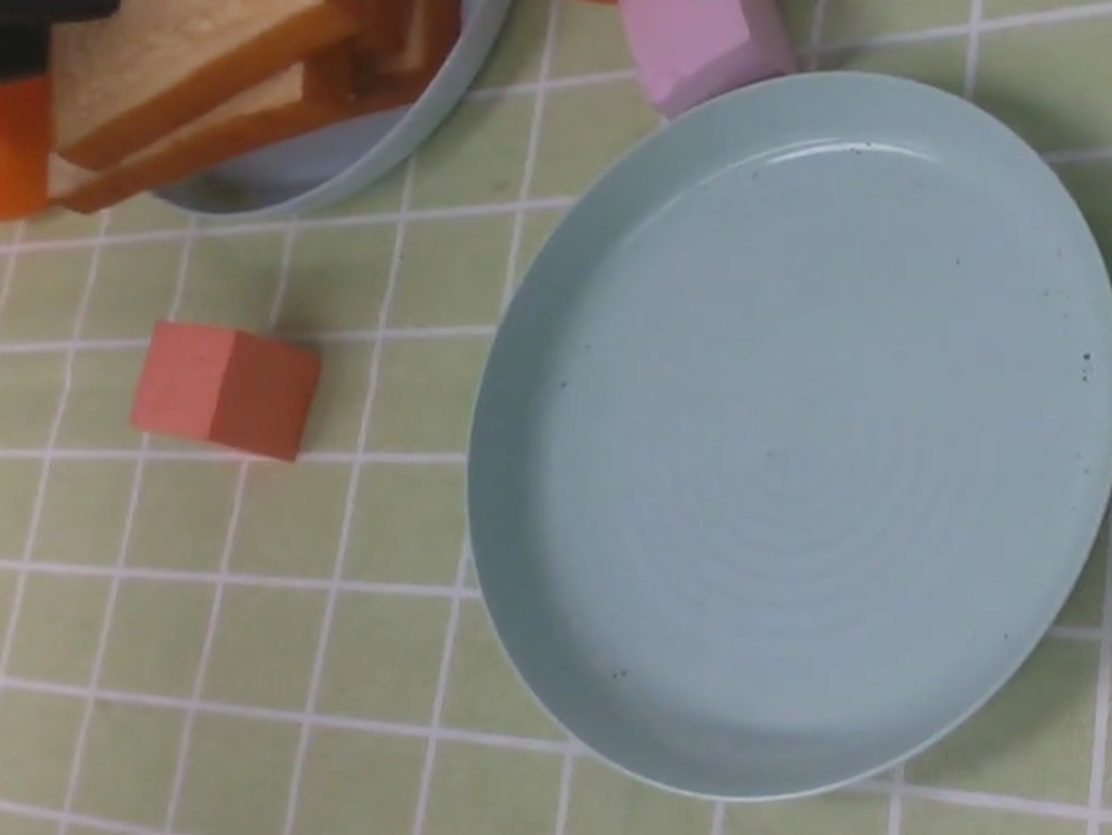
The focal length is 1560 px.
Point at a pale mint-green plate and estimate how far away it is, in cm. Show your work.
Position in the image: (797, 425)
Edge pixels: (619, 767), (974, 107)
Size in the image = sqrt((974 - 619)^2 + (767 - 107)^2) = 749 px
Actual size: about 18.5 cm
Depth = focal length * actual size / size in the image = 1560 * 18.5 / 749 = 38.5 cm
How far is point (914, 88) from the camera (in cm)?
39.1
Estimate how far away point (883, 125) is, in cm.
40.6
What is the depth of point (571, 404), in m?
0.443
